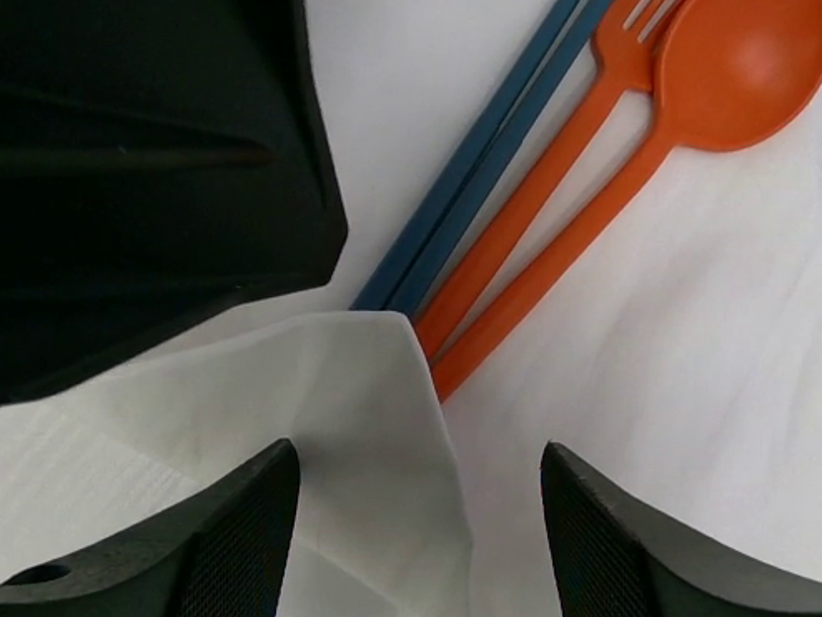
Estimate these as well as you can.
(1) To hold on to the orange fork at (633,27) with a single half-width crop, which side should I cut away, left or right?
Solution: Left
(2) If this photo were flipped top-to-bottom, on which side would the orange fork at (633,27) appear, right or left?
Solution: Right
